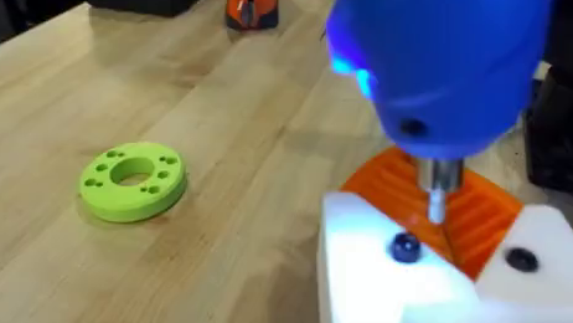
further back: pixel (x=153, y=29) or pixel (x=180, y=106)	Pixel (x=153, y=29).
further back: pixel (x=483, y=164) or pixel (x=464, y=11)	Pixel (x=483, y=164).
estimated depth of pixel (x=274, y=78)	57.1 centimetres.
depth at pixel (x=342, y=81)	56.5 centimetres.
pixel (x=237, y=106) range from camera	52.2 centimetres.
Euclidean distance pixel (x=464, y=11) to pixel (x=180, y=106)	46.7 centimetres.
